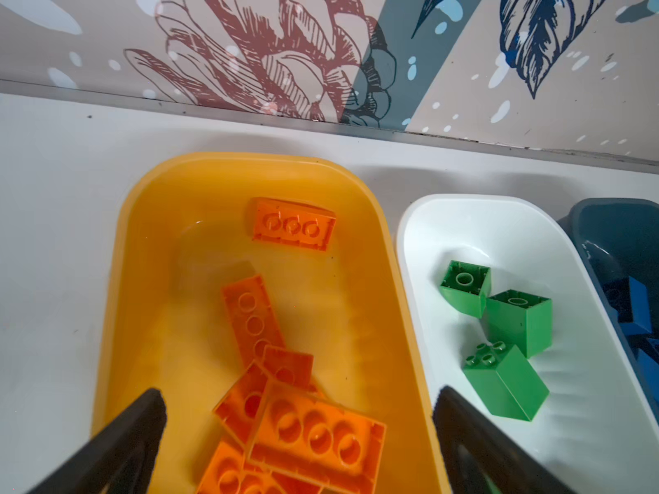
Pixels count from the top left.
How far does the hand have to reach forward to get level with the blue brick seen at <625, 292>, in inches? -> 6.1 in
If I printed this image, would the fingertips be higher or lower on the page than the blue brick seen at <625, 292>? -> Lower
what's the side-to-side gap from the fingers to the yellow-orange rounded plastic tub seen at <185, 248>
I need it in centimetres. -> Left by 8.4 cm
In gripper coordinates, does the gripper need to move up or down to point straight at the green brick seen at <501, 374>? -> Down
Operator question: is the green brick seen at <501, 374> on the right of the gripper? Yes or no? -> Yes
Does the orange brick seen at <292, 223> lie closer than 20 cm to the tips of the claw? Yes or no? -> Yes
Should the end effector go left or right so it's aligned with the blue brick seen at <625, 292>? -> Right
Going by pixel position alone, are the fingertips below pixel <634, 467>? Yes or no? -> No
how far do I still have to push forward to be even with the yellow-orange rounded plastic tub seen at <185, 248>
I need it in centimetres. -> 12.8 cm
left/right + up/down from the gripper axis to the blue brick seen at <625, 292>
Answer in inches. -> Right by 12.6 in, then down by 3.0 in
